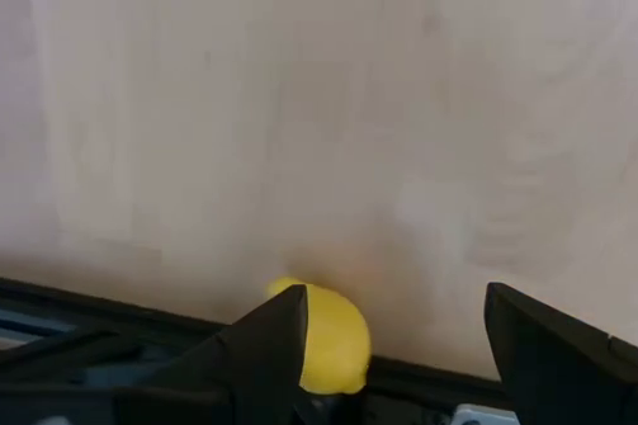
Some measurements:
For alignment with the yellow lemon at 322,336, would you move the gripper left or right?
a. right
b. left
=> b. left
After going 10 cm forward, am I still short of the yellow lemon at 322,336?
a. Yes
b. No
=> b. No
